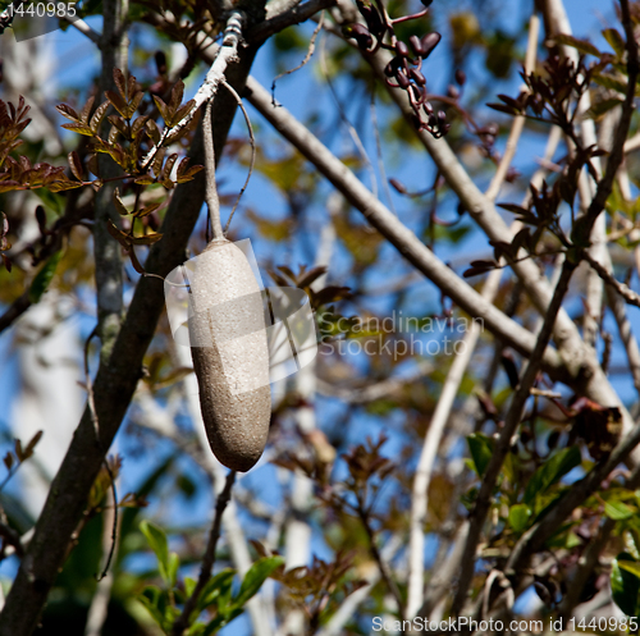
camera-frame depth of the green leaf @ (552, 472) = 2.15 meters
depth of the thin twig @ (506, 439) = 2.01 meters
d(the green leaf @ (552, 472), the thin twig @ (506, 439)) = 0.20 meters
